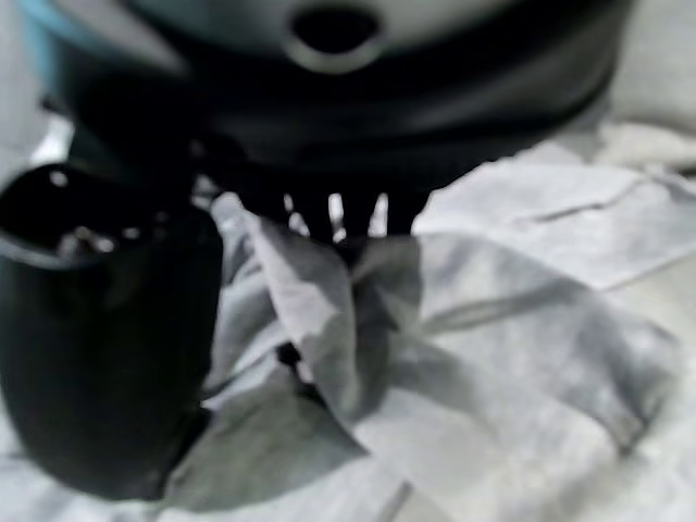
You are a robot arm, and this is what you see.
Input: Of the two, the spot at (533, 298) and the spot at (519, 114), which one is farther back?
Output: The spot at (533, 298).
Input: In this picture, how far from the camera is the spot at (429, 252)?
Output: 0.138 m.
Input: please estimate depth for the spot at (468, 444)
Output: 0.096 m.
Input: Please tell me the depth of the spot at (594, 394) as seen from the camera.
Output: 0.096 m.
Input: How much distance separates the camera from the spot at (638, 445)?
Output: 0.086 m.
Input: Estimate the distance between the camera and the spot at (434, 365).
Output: 0.106 m.
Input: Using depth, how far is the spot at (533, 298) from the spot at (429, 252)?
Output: 0.042 m.
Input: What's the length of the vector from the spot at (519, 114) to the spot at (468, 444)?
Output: 0.087 m.
